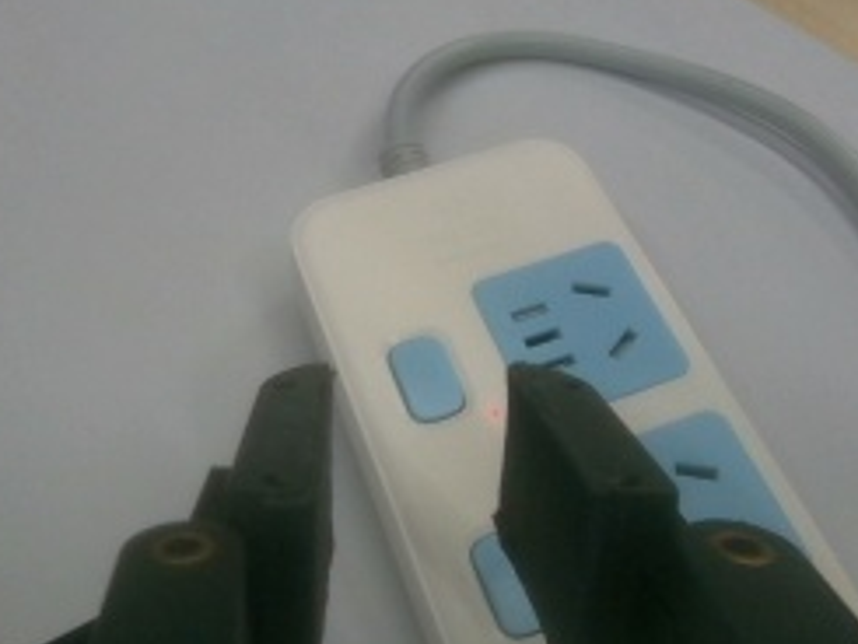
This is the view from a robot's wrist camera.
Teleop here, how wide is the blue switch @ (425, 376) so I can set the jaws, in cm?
1.2 centimeters

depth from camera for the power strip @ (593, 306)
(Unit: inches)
6.2 inches

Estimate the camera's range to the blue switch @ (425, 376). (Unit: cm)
15.1 centimeters

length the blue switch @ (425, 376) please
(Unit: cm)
1.8 centimeters

